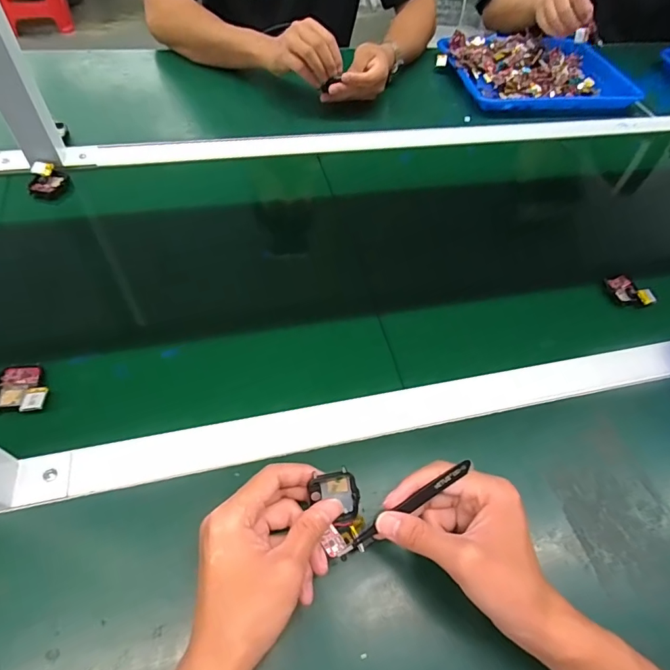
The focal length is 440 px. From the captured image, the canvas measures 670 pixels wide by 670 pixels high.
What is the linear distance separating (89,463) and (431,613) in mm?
303

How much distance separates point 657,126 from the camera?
2.649 feet

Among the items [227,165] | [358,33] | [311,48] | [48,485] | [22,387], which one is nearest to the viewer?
[48,485]

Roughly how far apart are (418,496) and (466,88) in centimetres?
73.3

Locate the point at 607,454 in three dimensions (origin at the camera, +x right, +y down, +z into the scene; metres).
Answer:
(0.259, 0.113, 0.417)

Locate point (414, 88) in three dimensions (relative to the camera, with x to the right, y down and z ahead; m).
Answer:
(0.146, -0.455, 0.809)

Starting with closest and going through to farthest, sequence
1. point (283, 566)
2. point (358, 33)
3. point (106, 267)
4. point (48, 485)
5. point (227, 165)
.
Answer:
point (283, 566)
point (48, 485)
point (106, 267)
point (227, 165)
point (358, 33)

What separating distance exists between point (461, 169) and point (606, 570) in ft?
3.61

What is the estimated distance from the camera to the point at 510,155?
1197 mm

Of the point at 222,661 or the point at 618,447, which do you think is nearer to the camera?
the point at 222,661

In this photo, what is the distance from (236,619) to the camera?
261 mm

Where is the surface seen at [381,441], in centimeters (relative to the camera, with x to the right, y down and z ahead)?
(4.4, 10.0, 41.3)

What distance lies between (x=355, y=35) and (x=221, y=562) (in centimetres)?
244.7

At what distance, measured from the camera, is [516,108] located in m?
0.74

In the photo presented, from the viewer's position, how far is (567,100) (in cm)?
75.9

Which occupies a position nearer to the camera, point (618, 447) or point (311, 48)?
point (618, 447)

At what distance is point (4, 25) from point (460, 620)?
0.70 meters

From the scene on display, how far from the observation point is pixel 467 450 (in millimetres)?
411

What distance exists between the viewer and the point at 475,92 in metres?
0.75

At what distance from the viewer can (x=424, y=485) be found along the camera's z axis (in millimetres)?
325

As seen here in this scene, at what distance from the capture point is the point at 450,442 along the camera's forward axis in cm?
41.4

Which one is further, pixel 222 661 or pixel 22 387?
pixel 22 387

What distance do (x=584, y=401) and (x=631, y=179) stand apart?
2130 millimetres
